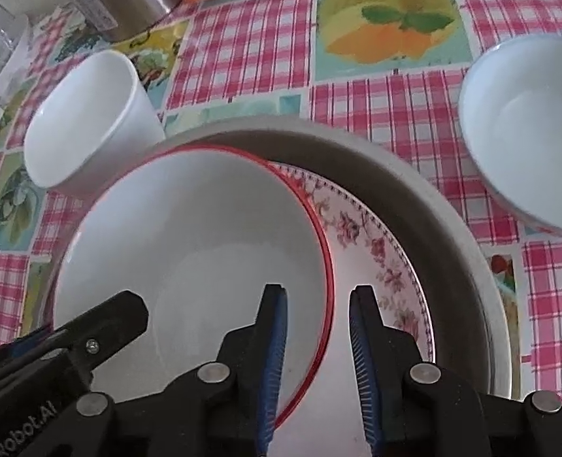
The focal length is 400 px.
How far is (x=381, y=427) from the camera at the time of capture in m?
0.07

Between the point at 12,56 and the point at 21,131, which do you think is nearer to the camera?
the point at 21,131

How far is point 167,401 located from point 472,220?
0.18 m

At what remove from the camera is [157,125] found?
0.28 metres

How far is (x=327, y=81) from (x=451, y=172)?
0.361 feet

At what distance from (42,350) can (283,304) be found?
0.246ft

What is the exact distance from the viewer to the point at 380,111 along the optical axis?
0.795ft

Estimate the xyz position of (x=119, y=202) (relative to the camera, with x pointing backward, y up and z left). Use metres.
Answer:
(-0.154, 0.010, 0.066)

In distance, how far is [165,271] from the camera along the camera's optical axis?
176 mm

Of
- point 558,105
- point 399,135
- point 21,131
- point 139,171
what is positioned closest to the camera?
point 139,171

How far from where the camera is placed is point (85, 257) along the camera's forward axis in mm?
146

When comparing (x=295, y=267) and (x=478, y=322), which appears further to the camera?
(x=295, y=267)

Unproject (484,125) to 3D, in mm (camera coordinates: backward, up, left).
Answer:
(-176, 50, -100)

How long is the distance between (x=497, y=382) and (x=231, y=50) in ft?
0.99

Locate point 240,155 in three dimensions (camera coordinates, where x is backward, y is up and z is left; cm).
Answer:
(-14.2, 2.6, 1.5)

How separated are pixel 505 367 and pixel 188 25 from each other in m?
0.38

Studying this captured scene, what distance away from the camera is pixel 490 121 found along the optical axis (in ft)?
0.59

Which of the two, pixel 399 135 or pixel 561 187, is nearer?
pixel 561 187

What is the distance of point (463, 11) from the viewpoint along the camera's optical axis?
246 mm

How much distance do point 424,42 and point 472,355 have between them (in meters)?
0.22

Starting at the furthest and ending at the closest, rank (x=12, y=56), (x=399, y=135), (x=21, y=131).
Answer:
(x=12, y=56), (x=21, y=131), (x=399, y=135)

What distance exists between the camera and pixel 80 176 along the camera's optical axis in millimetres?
235

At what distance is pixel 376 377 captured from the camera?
8.0 centimetres
